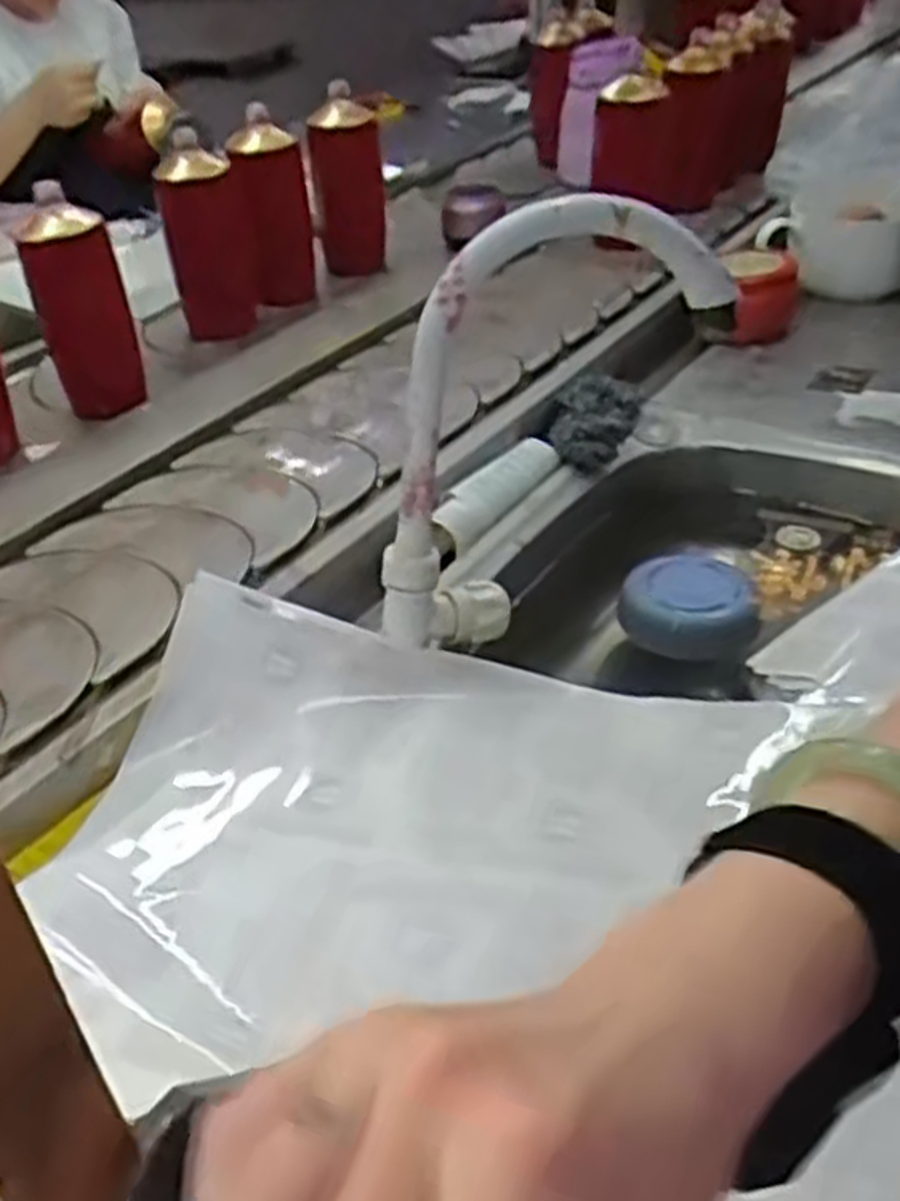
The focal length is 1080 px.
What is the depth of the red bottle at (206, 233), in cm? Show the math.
Edges: (179, 125), (232, 340)
Physical span ≈ 23.9 cm
Span in pixels = sqrt((232 - 179)^2 + (340 - 125)^2) = 221 px
Distance = focal length * physical span / span in pixels = 1080 * 23.9 / 221 = 116.8 cm
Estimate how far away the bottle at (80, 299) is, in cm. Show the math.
Edges: (44, 179), (114, 417)
Physical span ≈ 23.1 cm
Span in pixels = sqrt((114 - 44)^2 + (417 - 179)^2) = 248 px
Distance = focal length * physical span / span in pixels = 1080 * 23.1 / 248 = 100.6 cm
